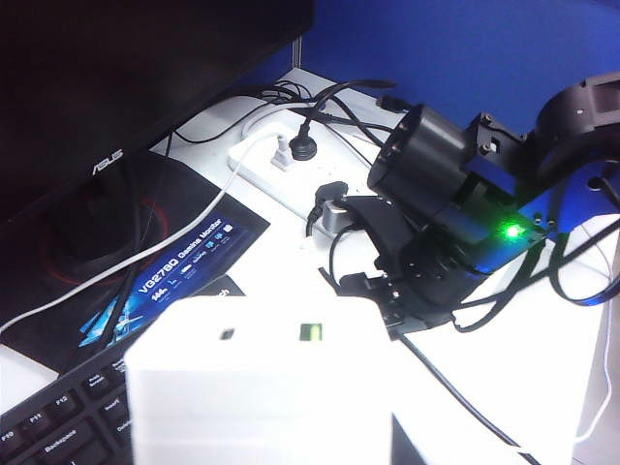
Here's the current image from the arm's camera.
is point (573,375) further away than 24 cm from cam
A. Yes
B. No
A. Yes

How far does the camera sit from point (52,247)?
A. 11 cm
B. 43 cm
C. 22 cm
B. 43 cm

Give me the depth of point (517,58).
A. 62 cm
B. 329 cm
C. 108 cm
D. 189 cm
A. 62 cm

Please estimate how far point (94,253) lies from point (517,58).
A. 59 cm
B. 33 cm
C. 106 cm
A. 59 cm

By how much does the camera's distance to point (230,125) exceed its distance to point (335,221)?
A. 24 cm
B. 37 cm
A. 24 cm

